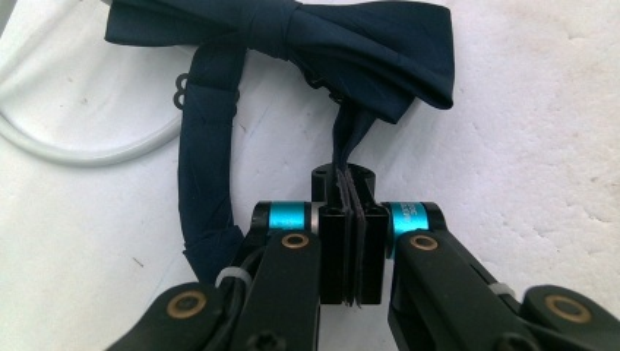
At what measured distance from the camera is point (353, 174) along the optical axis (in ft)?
0.295

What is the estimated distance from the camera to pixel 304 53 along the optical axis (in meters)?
0.098

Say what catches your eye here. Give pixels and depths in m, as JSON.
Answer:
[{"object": "bow", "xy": [322, 44], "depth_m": 0.093}, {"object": "neck strap", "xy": [208, 168], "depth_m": 0.111}]

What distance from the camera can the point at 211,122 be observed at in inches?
4.44

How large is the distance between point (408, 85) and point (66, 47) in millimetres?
145

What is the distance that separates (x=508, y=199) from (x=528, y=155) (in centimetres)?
1.7

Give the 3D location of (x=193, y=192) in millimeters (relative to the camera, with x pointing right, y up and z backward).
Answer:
(-40, -6, -108)

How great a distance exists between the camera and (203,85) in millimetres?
112

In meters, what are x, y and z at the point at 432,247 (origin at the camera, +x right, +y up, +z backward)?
(0.026, -0.015, -0.068)

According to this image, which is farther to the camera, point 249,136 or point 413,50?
point 249,136

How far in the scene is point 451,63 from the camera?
0.096m

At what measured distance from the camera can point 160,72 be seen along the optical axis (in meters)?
0.129

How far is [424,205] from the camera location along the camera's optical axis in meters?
0.081

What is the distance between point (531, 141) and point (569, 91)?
2.1 centimetres

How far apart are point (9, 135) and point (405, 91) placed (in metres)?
0.162

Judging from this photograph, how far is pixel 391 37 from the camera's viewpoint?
3.90 inches

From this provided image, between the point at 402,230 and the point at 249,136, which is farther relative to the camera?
the point at 249,136

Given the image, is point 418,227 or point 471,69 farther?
point 471,69
